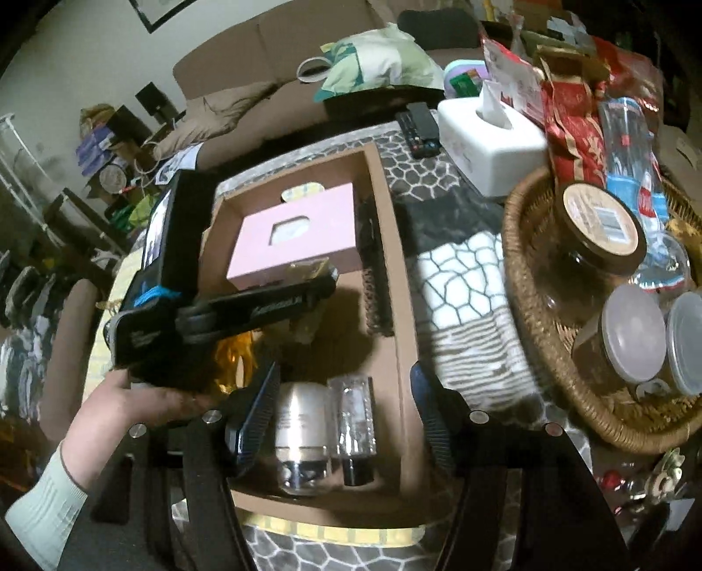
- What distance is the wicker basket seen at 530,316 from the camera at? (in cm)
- approximately 15.6 centimetres
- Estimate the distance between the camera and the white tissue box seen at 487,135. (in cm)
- approximately 23.8 centimetres
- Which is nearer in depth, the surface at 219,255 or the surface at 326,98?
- the surface at 219,255
